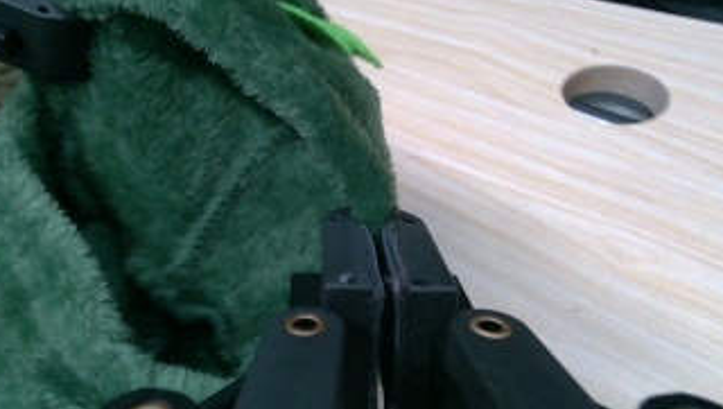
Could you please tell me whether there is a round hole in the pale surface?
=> Yes, there is.
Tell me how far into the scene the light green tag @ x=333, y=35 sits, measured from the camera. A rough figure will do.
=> about 13 centimeters
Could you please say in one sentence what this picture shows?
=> A black gripper is closed at the edge of a fuzzy dark green fabric item lying on a light wood-grain surface.
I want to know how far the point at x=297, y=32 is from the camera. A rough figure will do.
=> about 11 centimeters
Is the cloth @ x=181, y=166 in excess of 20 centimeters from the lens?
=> no
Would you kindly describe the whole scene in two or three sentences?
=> A bunched-up, fuzzy dark green fabric item with a bright green pointed piece near its top fills the left side of the view. A black two-fingered gripper reaches in from the bottom, with its tips together at the fabric's edge. To the right is a pale wood-grain surface with a round hole in it.
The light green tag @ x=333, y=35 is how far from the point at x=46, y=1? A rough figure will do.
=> about 7 centimeters
